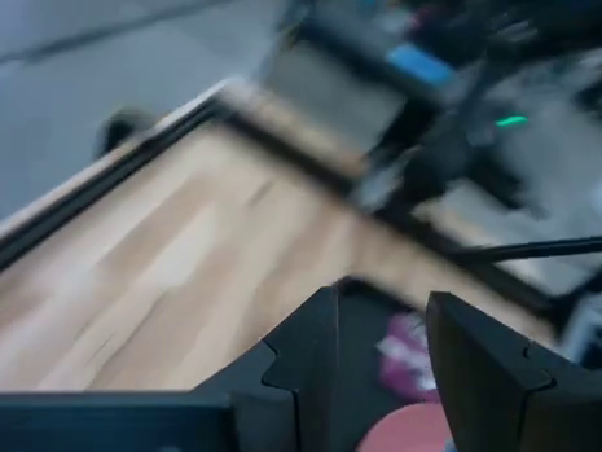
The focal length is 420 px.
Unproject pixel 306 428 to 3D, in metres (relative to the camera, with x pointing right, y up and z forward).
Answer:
(0.001, -0.031, 0.063)

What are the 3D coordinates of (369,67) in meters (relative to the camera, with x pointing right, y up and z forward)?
(0.155, 0.354, 0.933)

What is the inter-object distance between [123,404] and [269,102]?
811 mm

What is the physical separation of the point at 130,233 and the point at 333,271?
263 mm

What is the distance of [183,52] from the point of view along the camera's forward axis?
242.8 cm

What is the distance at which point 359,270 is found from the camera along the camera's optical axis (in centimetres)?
61.5

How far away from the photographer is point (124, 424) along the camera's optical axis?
0.120 feet

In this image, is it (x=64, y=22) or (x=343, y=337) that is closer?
(x=343, y=337)

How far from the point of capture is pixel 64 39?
6.862 feet

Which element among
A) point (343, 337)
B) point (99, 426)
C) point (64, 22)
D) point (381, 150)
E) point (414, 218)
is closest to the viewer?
point (99, 426)

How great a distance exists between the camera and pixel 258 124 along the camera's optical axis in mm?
737

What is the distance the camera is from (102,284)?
1.444 ft

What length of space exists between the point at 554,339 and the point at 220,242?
24.15 inches

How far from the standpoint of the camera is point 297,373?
0.063m

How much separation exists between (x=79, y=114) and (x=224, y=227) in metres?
1.529

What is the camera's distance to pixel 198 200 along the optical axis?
1.880 feet

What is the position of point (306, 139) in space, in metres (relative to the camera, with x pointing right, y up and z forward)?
(0.011, 0.160, 0.779)

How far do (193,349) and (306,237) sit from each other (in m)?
0.240

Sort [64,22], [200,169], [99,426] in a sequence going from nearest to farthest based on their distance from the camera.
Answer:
[99,426] → [200,169] → [64,22]

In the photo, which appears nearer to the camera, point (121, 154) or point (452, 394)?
point (452, 394)

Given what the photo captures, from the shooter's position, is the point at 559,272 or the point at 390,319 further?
the point at 559,272

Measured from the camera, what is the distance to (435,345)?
9.2 cm

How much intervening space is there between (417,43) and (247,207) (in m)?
0.697
